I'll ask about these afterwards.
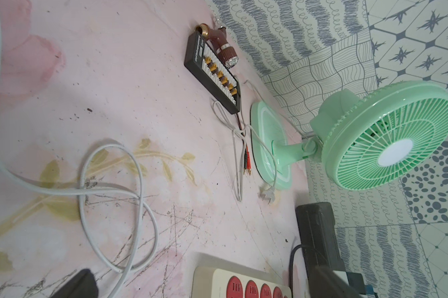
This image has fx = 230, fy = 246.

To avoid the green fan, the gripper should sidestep left.
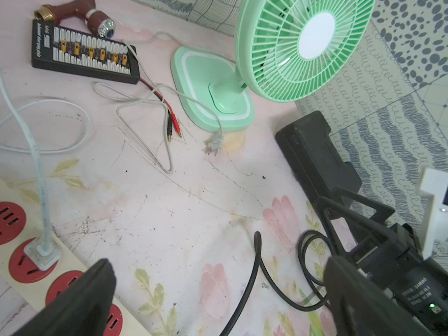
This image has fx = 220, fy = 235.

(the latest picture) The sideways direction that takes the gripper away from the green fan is left.
